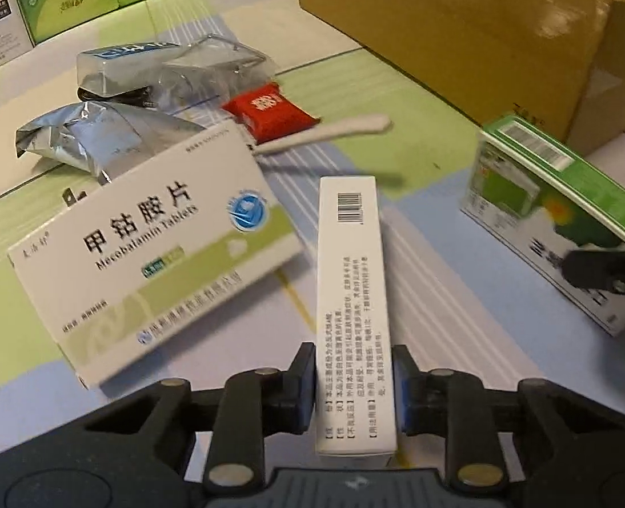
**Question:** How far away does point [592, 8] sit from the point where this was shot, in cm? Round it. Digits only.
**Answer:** 15

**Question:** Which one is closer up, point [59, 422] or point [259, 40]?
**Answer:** point [59, 422]

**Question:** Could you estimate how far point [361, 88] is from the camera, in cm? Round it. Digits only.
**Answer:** 31

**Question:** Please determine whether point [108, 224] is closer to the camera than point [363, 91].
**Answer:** Yes.

